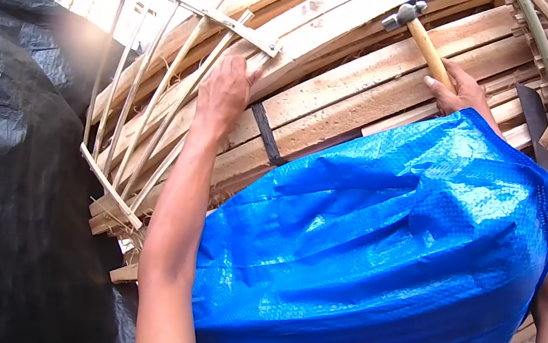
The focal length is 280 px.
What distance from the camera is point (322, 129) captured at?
1.438ft

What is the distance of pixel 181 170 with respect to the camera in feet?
1.160

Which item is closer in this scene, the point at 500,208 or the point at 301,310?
the point at 500,208

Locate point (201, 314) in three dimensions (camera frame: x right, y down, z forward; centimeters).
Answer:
(-10.6, 19.7, 34.4)

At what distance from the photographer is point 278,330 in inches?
10.24

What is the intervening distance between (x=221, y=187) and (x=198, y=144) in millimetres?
171

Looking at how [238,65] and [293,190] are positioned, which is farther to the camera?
[238,65]

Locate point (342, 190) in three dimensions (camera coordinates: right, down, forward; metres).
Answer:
(0.076, 0.021, 0.303)

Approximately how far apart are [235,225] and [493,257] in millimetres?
321

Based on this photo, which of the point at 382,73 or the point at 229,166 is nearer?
the point at 382,73

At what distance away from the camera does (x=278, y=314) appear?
0.260m

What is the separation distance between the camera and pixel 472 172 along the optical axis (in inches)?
7.19

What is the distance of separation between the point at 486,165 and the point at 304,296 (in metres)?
0.205

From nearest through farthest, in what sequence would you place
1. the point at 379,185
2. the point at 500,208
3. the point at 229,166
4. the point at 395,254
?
the point at 500,208
the point at 395,254
the point at 379,185
the point at 229,166

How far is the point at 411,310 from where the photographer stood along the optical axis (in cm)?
19.7

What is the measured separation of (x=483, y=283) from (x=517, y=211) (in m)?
0.067

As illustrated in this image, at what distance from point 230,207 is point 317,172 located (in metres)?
0.153

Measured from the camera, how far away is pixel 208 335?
0.326 m

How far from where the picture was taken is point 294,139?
461 millimetres

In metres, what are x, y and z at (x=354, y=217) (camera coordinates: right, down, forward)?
(0.081, 0.047, 0.275)

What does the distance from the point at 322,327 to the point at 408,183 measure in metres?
0.161

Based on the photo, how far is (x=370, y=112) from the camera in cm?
40.5

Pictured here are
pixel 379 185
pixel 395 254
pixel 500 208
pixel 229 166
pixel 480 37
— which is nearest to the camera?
pixel 500 208
